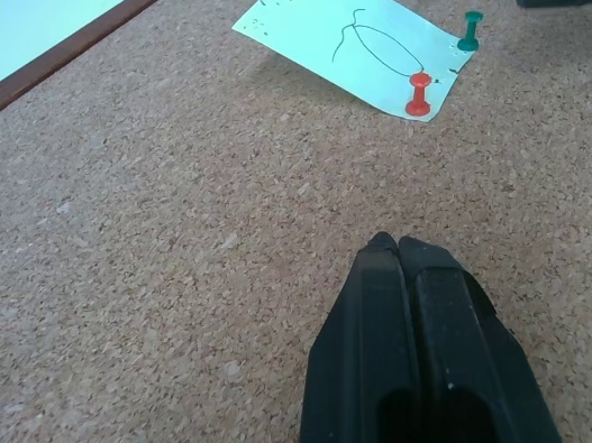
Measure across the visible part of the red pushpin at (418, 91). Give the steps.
Physical size ≈ 1.3 cm
Edge pixels: (417, 116), (419, 73)
Size in pixels = sqrt((419 - 417)^2 + (116 - 73)^2) = 43 px
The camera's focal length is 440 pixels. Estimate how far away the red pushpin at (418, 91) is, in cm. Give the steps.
Depth = focal length * physical size / size in pixels = 440 * 1.3 / 43 = 13.3 cm
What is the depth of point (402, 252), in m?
0.09
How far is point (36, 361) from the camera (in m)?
0.10
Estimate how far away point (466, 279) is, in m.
0.08
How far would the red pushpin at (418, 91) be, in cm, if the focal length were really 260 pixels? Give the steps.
Depth = focal length * physical size / size in pixels = 260 * 1.3 / 43 = 7.9 cm
